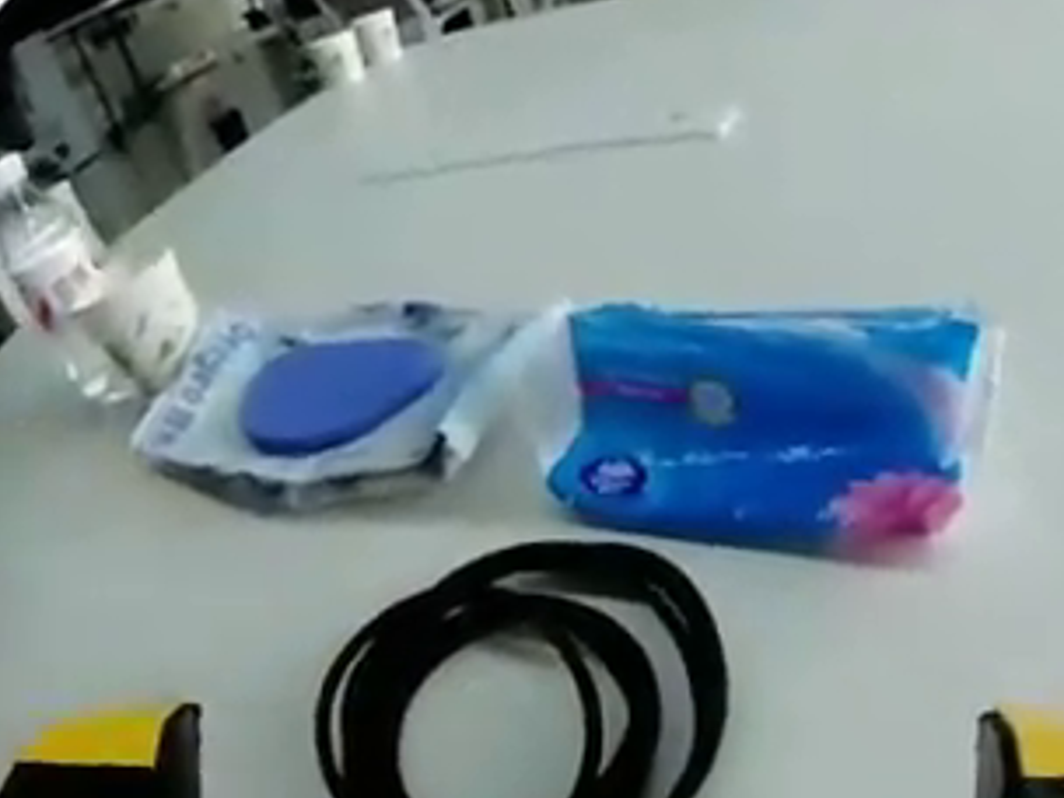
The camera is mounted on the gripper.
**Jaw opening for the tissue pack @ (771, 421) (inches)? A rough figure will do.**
About 3 inches, judging by the image.

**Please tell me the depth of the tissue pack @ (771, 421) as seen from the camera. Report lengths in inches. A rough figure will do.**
Maybe 9 inches.

